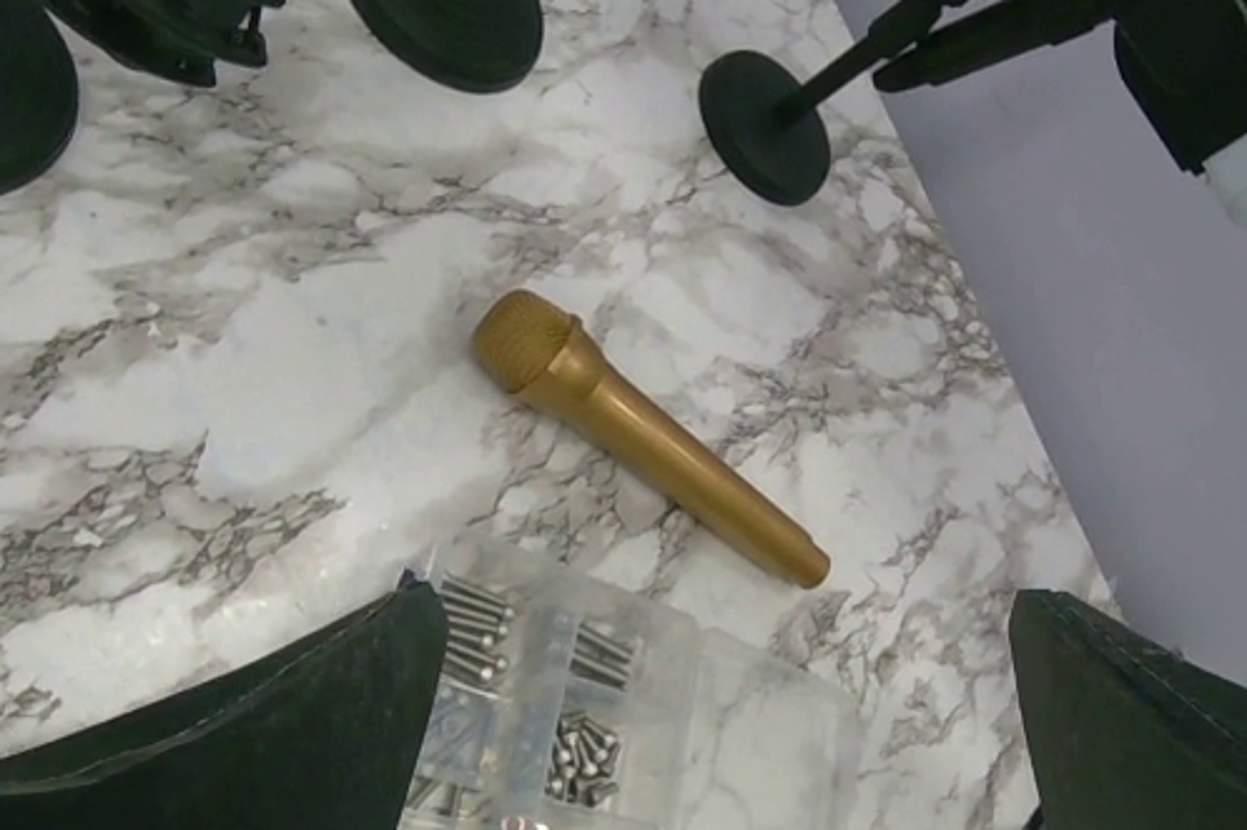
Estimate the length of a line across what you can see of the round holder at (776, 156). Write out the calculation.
Real size: about 10.8 cm
Edges: (718, 59), (810, 196)
Apparent size = sqrt((810 - 718)^2 + (196 - 59)^2) = 165 px
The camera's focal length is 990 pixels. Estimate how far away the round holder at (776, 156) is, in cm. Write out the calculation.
Depth = focal length * real size / apparent size = 990 * 10.8 / 165 = 64.8 cm
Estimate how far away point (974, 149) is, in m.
0.809
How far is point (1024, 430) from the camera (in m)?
0.811
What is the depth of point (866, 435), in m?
0.666
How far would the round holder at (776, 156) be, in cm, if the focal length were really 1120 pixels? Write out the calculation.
Depth = focal length * real size / apparent size = 1120 * 10.8 / 165 = 73.3 cm
